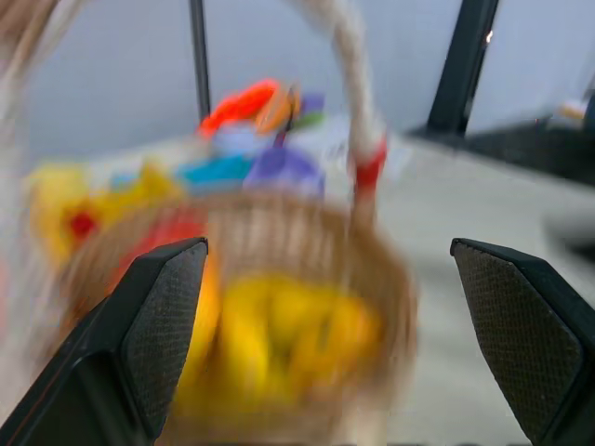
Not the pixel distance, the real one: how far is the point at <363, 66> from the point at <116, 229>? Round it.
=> 18 cm.
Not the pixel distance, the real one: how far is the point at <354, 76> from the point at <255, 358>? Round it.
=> 15 cm.
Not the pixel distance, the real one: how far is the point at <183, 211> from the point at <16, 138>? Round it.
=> 14 cm.
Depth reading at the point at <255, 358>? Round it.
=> 17 cm.
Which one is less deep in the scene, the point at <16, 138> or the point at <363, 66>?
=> The point at <16, 138>.
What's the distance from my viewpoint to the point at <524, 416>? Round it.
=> 7 cm.
